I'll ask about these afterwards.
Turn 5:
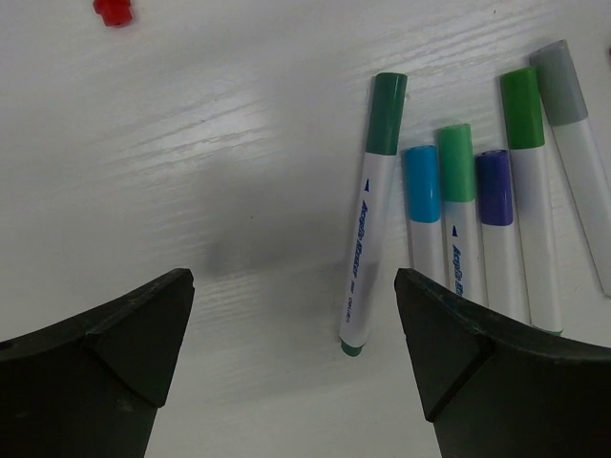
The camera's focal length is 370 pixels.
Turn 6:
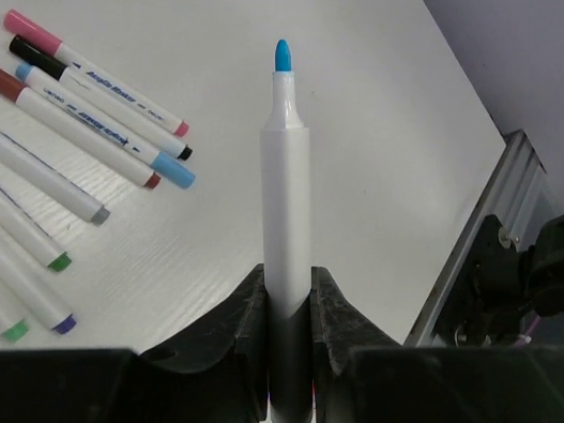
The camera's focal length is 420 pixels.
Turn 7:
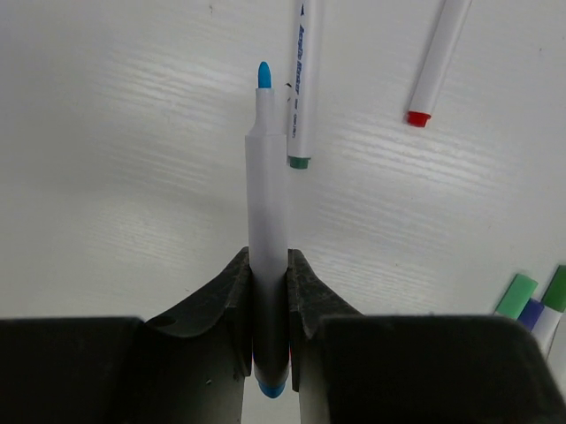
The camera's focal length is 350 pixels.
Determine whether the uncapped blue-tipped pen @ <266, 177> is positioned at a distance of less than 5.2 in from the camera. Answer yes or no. Yes
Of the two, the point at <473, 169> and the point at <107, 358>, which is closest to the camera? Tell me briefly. the point at <107, 358>
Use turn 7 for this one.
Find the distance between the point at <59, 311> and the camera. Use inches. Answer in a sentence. It's roughly 8.2 in from the lens.
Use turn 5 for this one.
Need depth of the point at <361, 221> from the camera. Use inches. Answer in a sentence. It's 6.2 in away.
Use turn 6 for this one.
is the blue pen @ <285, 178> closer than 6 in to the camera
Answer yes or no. Yes
